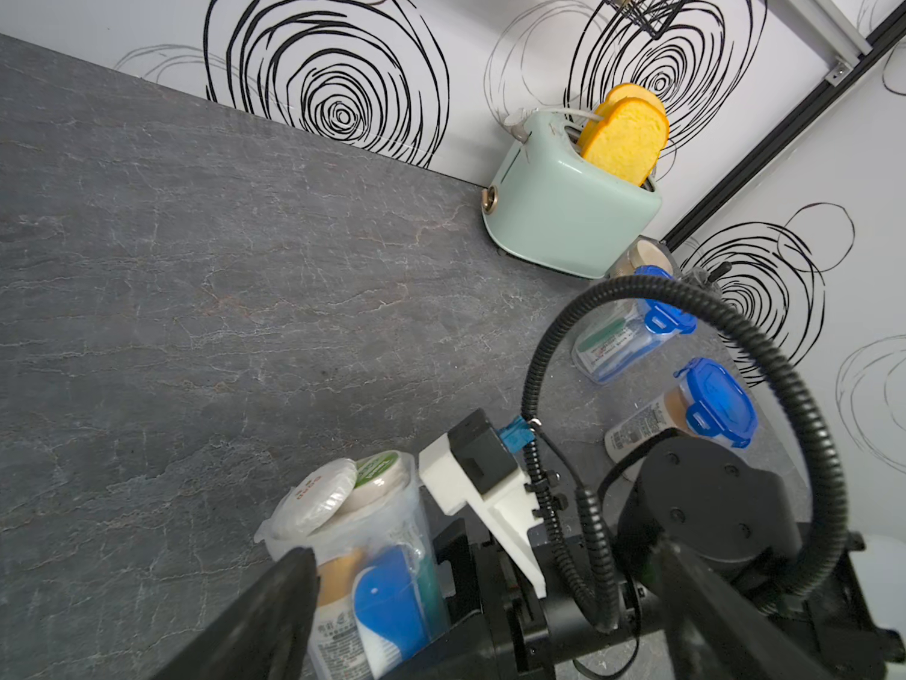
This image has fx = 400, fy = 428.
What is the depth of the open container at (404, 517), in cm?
18.5
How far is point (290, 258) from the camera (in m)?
0.43
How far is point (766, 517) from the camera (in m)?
0.18
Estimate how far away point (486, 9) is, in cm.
52.7
